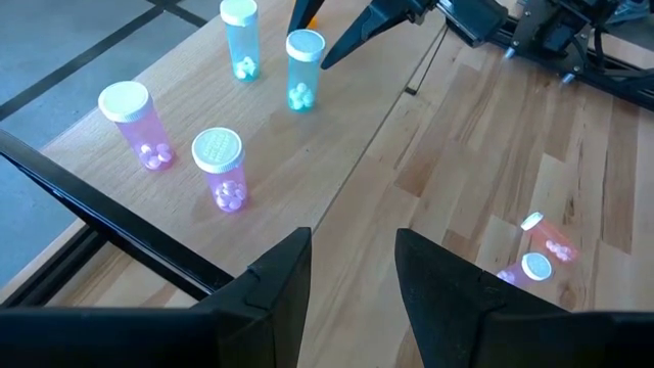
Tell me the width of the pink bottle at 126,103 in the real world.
0.023 meters
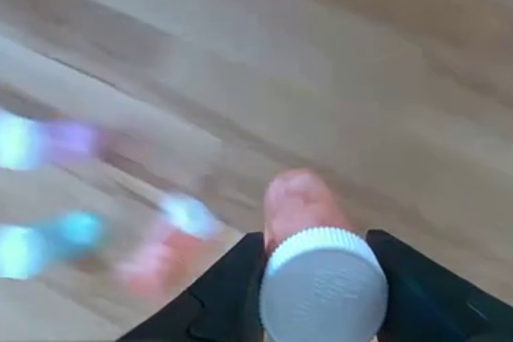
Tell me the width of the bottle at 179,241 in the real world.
0.035 meters
